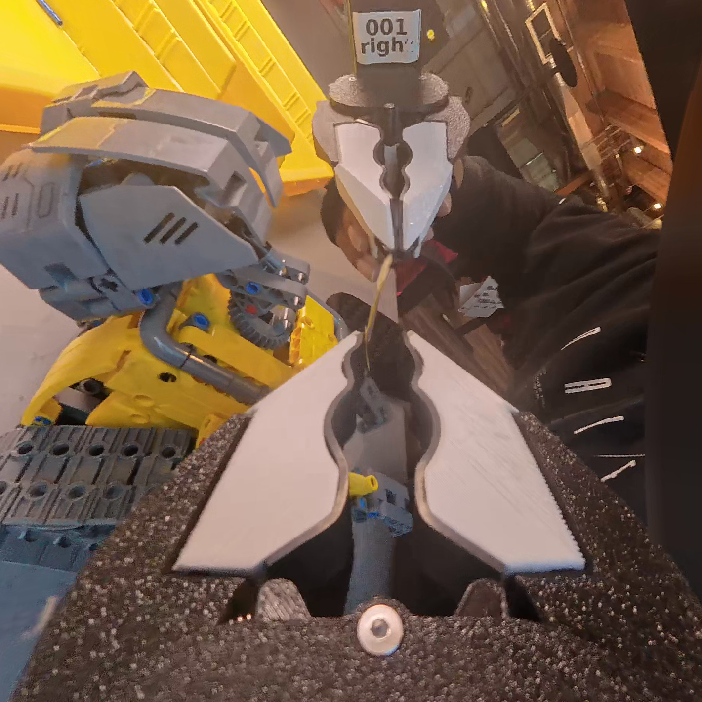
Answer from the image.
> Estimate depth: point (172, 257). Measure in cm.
11.3 centimeters
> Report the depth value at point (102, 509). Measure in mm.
143 millimeters
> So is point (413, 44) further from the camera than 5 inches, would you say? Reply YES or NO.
YES
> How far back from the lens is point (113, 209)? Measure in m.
0.109 meters
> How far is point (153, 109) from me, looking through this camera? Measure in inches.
5.2 inches
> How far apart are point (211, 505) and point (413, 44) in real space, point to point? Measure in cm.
28.6 centimeters
